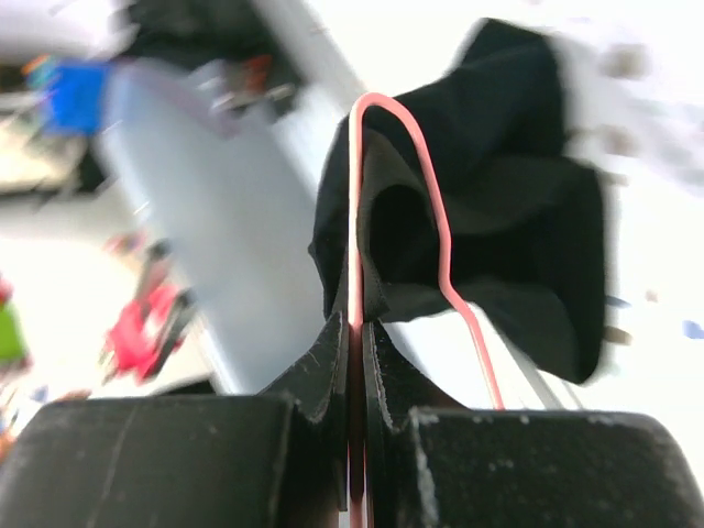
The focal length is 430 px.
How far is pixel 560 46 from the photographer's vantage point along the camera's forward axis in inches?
10.55

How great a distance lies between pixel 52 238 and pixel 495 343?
2.454m

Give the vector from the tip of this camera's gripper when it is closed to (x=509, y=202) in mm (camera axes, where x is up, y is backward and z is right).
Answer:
(61, -126, 97)

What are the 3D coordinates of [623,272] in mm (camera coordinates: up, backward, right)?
(-1, -277, 169)

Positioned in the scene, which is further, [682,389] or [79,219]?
[79,219]

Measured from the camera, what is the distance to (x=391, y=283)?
160 mm

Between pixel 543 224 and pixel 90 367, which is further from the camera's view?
pixel 90 367

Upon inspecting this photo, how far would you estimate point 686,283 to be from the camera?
0.834ft

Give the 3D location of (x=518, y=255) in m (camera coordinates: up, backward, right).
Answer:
(0.010, -0.284, 0.104)

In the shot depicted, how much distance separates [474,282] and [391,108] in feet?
0.533

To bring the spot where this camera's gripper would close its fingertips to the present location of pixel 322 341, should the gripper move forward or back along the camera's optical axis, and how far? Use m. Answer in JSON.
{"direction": "back", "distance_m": 0.037}

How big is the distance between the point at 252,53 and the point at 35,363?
2080mm

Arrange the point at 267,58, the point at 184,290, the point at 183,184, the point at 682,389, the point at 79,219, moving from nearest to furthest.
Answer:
1. the point at 682,389
2. the point at 267,58
3. the point at 183,184
4. the point at 184,290
5. the point at 79,219

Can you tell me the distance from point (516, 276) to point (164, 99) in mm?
608

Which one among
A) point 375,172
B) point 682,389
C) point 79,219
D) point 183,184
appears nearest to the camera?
point 375,172

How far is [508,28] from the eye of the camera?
0.285 m

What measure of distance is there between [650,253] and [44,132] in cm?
234.7

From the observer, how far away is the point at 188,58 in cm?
41.1

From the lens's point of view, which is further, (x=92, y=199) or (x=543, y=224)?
(x=92, y=199)

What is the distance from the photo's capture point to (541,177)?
27.1 centimetres

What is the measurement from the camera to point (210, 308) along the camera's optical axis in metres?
0.740

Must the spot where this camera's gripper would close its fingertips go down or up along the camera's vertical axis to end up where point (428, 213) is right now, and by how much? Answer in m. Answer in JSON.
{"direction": "up", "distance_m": 0.039}

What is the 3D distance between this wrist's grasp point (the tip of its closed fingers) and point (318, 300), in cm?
36.7

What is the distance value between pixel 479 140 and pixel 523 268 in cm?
8.9

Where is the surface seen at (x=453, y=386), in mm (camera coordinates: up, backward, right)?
(-107, -400, 86)

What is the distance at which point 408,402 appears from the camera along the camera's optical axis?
2.95 inches

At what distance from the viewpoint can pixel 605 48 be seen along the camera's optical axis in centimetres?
25.1
